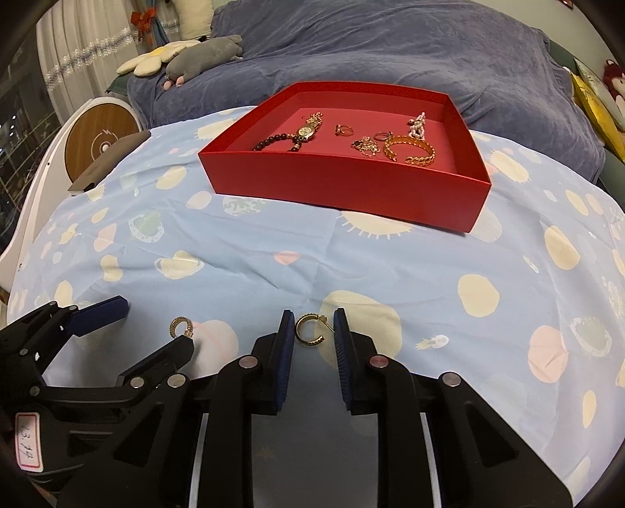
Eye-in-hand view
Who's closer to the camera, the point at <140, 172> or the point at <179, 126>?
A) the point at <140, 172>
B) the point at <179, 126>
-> A
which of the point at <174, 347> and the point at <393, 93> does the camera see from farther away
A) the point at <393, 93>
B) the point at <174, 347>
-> A
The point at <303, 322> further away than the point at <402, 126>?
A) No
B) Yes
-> A
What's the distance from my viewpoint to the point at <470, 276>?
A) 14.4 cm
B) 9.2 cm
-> A
